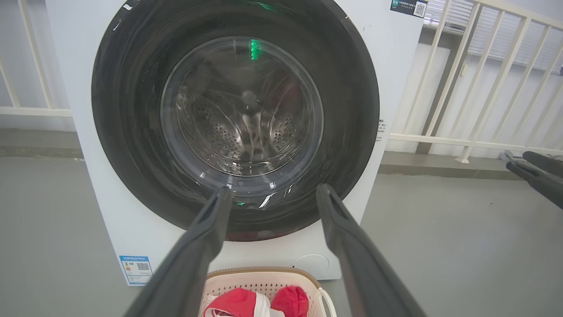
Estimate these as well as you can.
Q1. So how far is the spot at pixel (55, 129) from the spot at pixel (470, 231)? Use m.
A1. 2.258

Q2. What is the depth value of the spot at pixel (352, 198)? Use m.
A2. 0.462

Q3. Quick sanity check: the spot at pixel (494, 110) more than 3 meters out from the camera?
A3. No.

